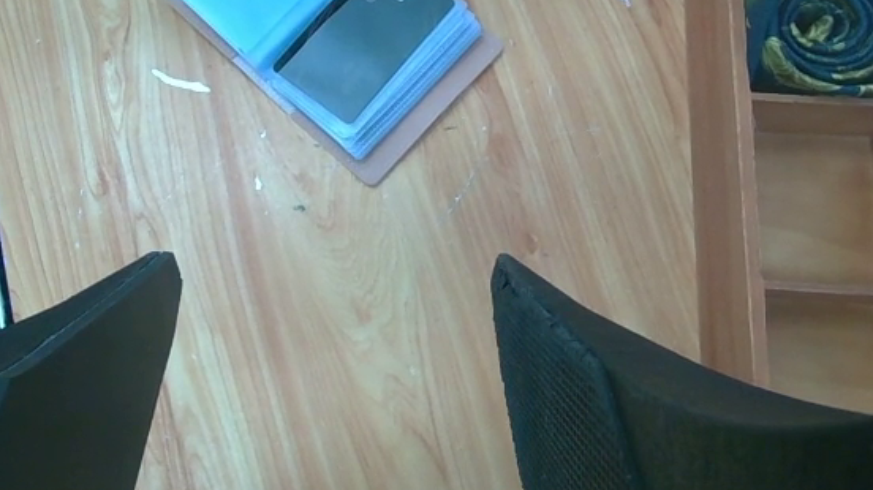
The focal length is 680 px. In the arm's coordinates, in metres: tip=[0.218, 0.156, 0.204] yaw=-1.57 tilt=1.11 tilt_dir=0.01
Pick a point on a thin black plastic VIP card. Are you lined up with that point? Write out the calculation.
Thin black plastic VIP card: at (386, 11)
Going straight down, the gripper lands at: (346, 314)
Error right in the picture: about 0.019 m
Error up in the picture: about 0.152 m
Picture right, in the arm's axes = (cos(yaw), sin(yaw)) = (cos(-1.57), sin(-1.57)) = (0.001, -1.000)
Picture up, in the arm's axes = (-sin(yaw), cos(yaw)) = (1.000, 0.001)
Move = error right * picture right + error up * picture up = 0.019 * (0.001, -1.000) + 0.152 * (1.000, 0.001) = (0.152, -0.019) m
New position = tip + move = (0.218, 0.156) + (0.152, -0.019) = (0.370, 0.137) m
Distance to move = sqrt(0.152^2 + (-0.019)^2) = 0.153 m
Lined up (within 0.02 m)? 0.153 >= 0.02, so no
